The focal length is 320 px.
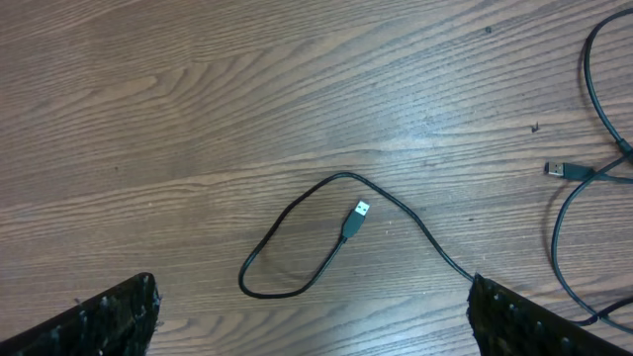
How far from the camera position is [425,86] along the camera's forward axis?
1.062 feet

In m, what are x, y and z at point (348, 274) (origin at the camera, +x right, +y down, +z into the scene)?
(0.033, 0.101, 0.342)

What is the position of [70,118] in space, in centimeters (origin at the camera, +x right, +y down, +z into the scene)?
(-30.0, -7.4, 38.6)

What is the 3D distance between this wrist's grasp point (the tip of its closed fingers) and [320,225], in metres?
0.249

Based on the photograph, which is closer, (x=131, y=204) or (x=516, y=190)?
(x=516, y=190)

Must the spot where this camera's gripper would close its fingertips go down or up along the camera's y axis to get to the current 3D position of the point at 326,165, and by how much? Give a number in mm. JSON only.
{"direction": "up", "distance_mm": 48}

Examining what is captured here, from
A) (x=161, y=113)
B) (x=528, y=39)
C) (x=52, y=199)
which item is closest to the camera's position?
(x=528, y=39)

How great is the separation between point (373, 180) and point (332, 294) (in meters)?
0.129

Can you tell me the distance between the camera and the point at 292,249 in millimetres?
350

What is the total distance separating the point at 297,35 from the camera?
342 millimetres

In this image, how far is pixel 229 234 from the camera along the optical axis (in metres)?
0.360

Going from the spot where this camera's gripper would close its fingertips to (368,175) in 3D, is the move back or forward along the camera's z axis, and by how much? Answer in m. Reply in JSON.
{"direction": "forward", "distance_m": 0.240}

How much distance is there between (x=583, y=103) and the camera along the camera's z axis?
303mm

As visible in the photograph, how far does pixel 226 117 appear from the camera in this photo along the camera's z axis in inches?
14.02

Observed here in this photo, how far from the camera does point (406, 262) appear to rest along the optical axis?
13.08 inches

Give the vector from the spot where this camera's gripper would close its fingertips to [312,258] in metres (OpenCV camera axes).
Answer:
(-0.005, 0.052, 0.252)

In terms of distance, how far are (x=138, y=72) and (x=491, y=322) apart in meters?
0.416

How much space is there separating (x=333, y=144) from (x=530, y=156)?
0.193 m

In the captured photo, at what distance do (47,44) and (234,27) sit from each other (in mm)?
241

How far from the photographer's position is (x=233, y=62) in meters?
0.353

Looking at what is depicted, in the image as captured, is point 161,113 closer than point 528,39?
No

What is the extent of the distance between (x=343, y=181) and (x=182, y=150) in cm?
18.6

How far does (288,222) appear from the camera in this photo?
0.349 meters

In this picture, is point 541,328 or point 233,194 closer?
point 541,328

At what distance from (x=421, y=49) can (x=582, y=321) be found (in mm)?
309

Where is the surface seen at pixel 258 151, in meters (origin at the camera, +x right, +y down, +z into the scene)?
(-0.065, -0.030, 0.352)

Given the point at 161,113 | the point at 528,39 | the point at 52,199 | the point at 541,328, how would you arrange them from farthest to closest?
the point at 52,199
the point at 161,113
the point at 528,39
the point at 541,328
